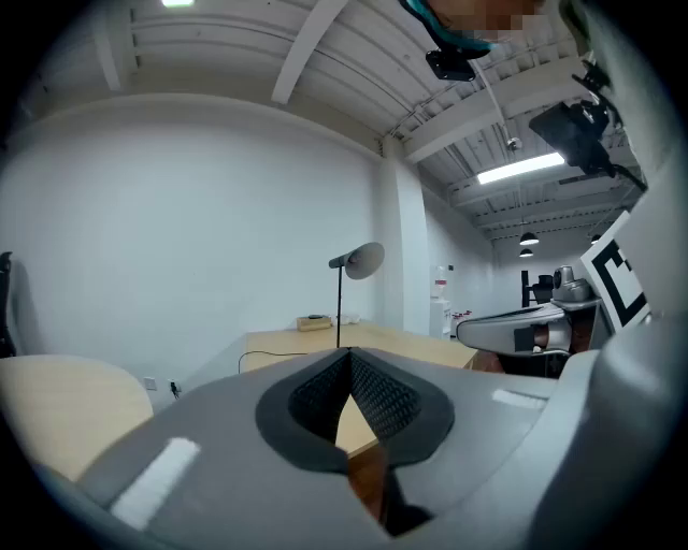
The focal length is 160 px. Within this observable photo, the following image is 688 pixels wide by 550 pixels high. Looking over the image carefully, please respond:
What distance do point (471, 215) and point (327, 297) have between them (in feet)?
17.048

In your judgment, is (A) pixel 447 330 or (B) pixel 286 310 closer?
(B) pixel 286 310

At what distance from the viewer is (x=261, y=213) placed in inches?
41.89

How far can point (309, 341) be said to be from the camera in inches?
35.54

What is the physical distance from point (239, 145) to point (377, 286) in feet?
5.842

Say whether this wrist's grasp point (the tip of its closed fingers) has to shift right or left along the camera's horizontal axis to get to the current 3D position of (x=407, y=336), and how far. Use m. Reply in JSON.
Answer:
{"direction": "right", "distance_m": 0.400}

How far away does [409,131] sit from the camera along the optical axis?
1.601 metres

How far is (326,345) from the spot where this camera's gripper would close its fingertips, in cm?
82.3

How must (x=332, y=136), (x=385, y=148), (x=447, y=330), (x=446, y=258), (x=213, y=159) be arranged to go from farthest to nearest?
(x=446, y=258) → (x=447, y=330) → (x=385, y=148) → (x=332, y=136) → (x=213, y=159)

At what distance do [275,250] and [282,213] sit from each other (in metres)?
0.297

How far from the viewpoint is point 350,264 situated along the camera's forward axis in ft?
1.905

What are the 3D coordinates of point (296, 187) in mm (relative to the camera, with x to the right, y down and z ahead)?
(-394, -693, 1212)

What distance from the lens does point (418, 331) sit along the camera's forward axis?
5.256ft

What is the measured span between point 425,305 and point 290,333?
1.436 meters

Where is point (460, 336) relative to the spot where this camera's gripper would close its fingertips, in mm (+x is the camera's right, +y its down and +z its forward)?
(109, 12, 26)

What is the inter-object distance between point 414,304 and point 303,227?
130.1 centimetres

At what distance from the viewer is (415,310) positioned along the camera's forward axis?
158.7cm

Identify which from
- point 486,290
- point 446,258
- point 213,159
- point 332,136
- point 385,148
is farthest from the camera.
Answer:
point 486,290

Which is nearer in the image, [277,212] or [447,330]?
[277,212]

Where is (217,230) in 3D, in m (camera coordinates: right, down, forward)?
(-0.841, -0.275, 0.899)

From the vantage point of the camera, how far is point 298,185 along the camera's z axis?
1.222m

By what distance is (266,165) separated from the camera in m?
1.073

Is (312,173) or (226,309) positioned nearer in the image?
(226,309)

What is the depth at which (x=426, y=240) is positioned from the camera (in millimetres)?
1801

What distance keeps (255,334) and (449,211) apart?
3975 mm

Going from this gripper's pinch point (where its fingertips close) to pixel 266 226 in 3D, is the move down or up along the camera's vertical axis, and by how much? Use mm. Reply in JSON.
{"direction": "up", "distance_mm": 384}

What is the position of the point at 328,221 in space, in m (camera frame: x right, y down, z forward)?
(-0.138, -0.436, 1.368)
